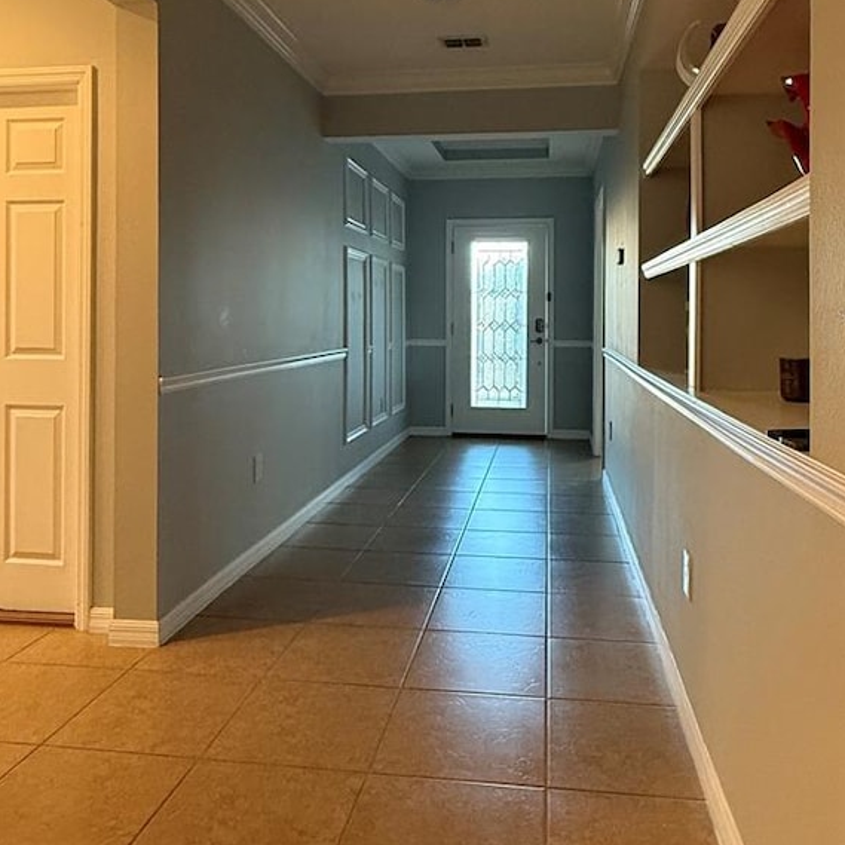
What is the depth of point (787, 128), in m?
1.626
